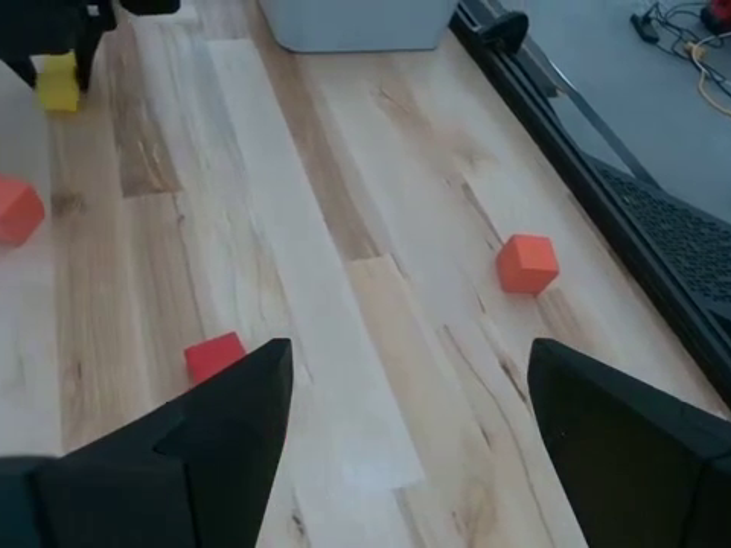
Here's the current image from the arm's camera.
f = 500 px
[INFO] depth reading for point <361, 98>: 17.9 inches
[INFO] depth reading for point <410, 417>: 11.4 inches
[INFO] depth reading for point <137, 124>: 15.1 inches
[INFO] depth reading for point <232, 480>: 2.9 inches
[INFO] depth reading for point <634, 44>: 100.7 inches
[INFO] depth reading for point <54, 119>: 14.5 inches
